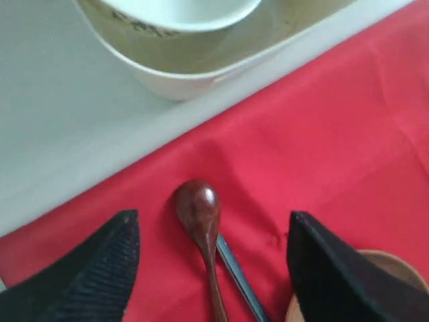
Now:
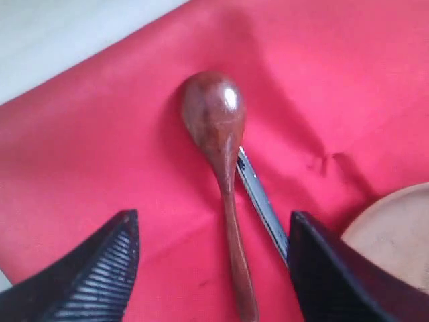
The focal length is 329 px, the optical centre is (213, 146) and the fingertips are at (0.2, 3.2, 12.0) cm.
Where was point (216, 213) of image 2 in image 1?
[202, 282]
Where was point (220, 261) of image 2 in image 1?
[206, 320]
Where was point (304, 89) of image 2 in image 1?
[261, 189]
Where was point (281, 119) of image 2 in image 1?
[246, 210]
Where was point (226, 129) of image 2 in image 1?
[208, 219]
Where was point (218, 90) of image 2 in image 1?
[202, 192]
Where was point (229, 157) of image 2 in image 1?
[211, 239]
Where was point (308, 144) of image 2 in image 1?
[266, 227]
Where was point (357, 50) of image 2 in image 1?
[294, 161]
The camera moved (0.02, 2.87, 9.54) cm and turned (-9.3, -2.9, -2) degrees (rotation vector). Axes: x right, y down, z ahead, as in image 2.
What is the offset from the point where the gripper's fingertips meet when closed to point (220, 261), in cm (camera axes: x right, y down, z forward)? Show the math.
Same point in image 1: (206, 320)
Lens distortion: small
Corrected for the turn = (206, 320) rotated by (9.3, 2.9, 2) degrees = (218, 256)
Disparity in y = 256 − 261 = -5 px, too small to triangulate
Depth ≈ 23.2 cm
Right of the camera = (x − centre x) × depth / focal length = (220 − 213) × 23.2 / 329 = 0.5 cm
Down from the camera = (y − centre y) × depth / focal length = (261 − 146) × 23.2 / 329 = 8.1 cm
From the fingertips = (right, down, depth) − fingertips = (0.5, 8.1, 23.2) − (0.2, 3.2, 12.0) = (0.3, 4.9, 11.2) cm
Between the fingers? no
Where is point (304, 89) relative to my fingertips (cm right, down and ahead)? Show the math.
Same point in image 1: (261, 189)
Lens distortion: small
Corrected for the turn = (261, 189) rotated by (9.3, 2.9, 2) degrees = (277, 137)
Disparity in y = 137 − 89 = 48 px
Pixels from centre = 137 − 146 = -9 px
Depth = (focal length × move down − pixels from centre × move ahead) / disparity = (329 × 2.87 − (-9) × 9.54) / 48 = (944.23 − (-85.86)) / 48 = 1030.09 / 48 = 21.5 cm
Right of the camera = (x − centre x) × depth / focal length = (304 − 213) × 21.5 / 329 = 5.9 cm
Down from the camera = (y − centre y) × depth / focal length = (89 − 146) × 21.5 / 329 = -3.7 cm
From the fingertips = (right, down, depth) − fingertips = (5.9, -3.7, 21.5) − (0.2, 3.2, 12.0) = (5.7, -6.9, 9.5) cm
Between the fingers? no
